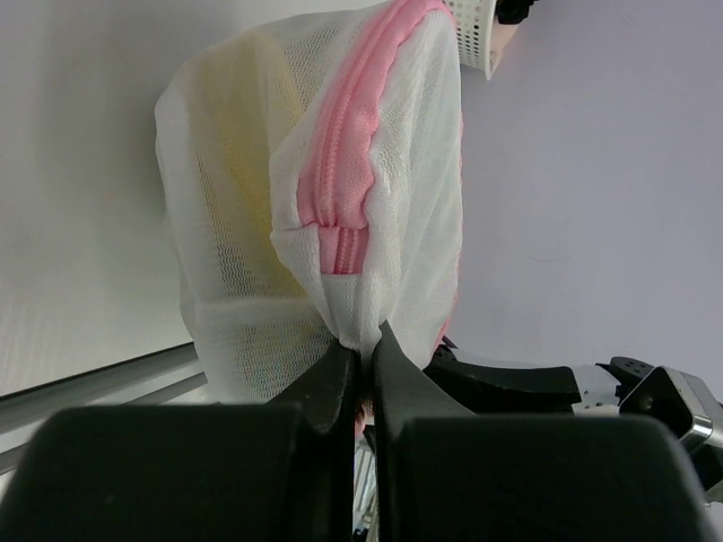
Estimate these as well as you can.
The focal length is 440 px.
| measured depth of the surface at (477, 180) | 771 mm |
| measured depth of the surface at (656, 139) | 690 mm |
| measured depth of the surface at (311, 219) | 104 mm |
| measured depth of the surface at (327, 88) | 108 mm |
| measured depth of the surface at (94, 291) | 198 mm |
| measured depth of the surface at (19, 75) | 149 mm |
